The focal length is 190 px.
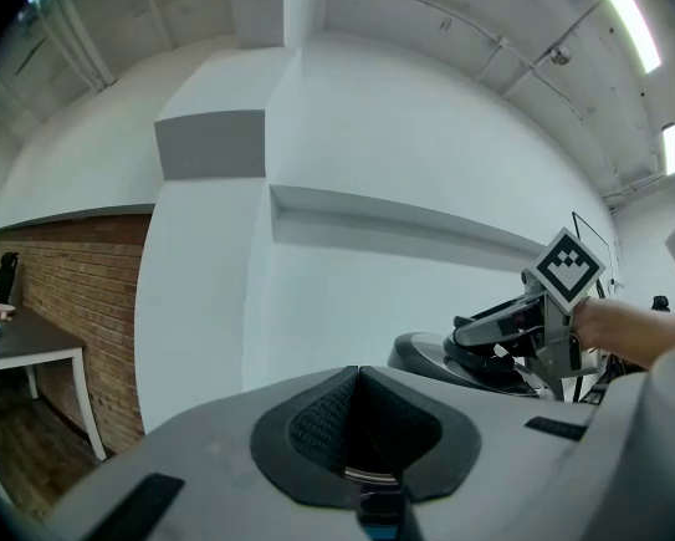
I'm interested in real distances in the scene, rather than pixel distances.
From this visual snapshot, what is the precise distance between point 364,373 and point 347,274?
0.614 metres

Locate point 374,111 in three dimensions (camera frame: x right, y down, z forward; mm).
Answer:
(150, -698, 671)

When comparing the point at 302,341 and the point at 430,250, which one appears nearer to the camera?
the point at 302,341

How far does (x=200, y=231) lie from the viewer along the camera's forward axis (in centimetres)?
48.4

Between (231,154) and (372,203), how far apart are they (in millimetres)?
479

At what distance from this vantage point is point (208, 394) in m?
0.410

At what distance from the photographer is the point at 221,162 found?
1.603ft

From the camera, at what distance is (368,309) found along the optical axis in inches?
27.37

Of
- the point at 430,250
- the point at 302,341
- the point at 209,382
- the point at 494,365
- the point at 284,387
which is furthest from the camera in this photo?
the point at 430,250

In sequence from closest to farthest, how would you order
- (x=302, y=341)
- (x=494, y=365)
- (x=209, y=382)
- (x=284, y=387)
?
1. (x=284, y=387)
2. (x=494, y=365)
3. (x=209, y=382)
4. (x=302, y=341)

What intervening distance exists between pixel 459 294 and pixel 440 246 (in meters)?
0.234

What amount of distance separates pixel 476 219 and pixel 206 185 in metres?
0.990

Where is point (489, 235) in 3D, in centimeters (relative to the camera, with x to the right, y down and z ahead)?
(72.9, -17.5, 74.2)

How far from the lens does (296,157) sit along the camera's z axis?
0.583 m

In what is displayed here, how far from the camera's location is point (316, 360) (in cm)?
64.6

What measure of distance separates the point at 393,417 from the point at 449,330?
0.817m

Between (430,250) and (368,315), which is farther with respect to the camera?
(430,250)

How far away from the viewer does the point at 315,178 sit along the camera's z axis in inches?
22.78

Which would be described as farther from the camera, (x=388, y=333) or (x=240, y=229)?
(x=388, y=333)

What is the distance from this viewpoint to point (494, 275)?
31.15 inches

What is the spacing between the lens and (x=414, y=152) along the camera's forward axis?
0.652 meters

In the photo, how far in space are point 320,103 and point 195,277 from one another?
2.631ft

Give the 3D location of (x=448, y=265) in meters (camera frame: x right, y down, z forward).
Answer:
(0.497, -0.025, 0.764)
